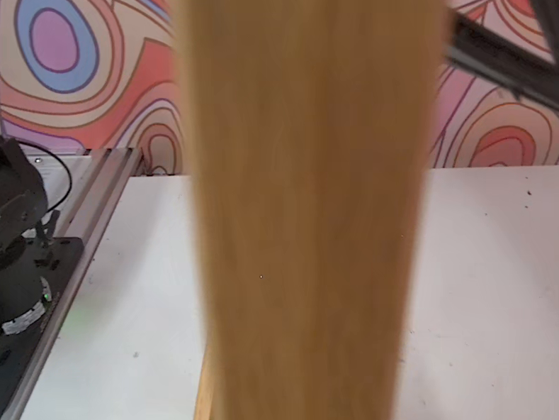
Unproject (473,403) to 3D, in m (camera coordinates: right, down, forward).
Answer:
(0.151, 0.140, 0.355)

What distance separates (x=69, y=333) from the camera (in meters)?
0.427

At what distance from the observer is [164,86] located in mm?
661

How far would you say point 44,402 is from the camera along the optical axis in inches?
14.58

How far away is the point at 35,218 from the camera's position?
1.343 feet

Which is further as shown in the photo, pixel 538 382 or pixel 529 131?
pixel 529 131

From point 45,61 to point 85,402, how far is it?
0.443 metres

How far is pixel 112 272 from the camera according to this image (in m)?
0.492

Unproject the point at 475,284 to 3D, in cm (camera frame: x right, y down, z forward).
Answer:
(19.7, 7.0, 46.2)

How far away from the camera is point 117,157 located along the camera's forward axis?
0.688m

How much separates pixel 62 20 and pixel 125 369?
1.414 feet

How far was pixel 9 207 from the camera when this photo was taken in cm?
38.0

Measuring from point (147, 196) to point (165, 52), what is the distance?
7.03 inches

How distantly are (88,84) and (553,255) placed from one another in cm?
60.6

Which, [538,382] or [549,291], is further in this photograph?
[549,291]

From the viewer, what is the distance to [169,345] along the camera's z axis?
16.21 inches

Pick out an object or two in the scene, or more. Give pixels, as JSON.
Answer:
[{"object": "leg", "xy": [295, 251]}]

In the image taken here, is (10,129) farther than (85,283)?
Yes
